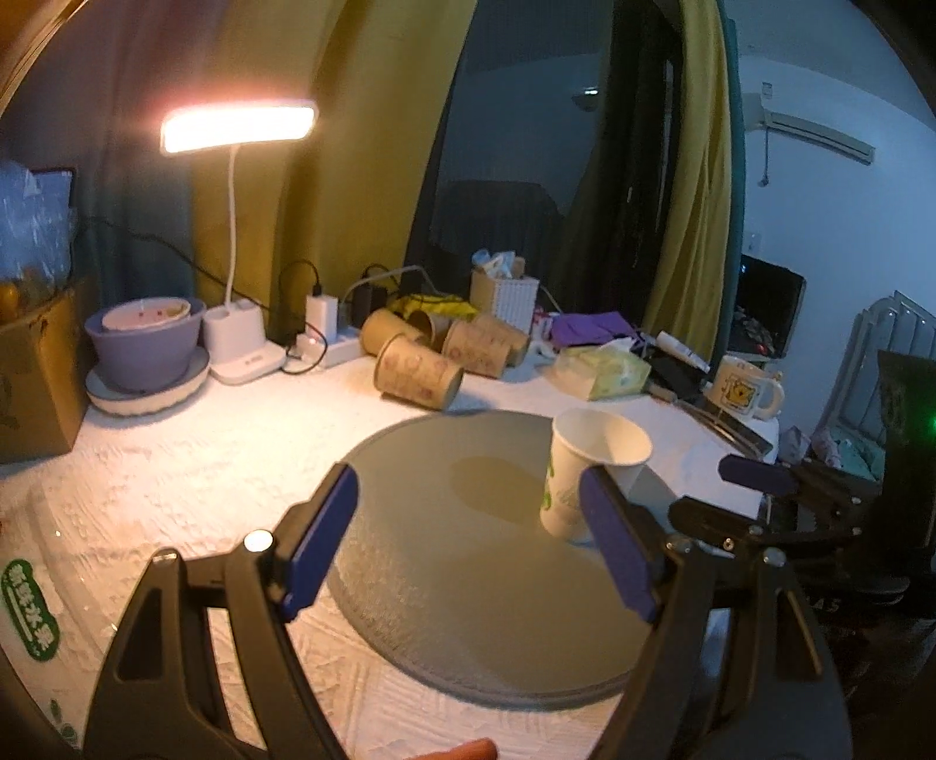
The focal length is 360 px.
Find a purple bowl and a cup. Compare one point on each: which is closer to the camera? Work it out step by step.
Purple bowl: pixel (157, 355), depth ≈ 26.7 cm
Cup: pixel (410, 370), depth ≈ 37.6 cm
Depths: 26.7 < 37.6
Closer to the camera: purple bowl
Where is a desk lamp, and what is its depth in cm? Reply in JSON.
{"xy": [241, 355], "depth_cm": 40.1}
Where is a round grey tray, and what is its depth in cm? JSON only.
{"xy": [450, 576], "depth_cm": 20.0}
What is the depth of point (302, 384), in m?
0.40
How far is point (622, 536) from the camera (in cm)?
8.1
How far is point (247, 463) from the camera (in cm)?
25.6
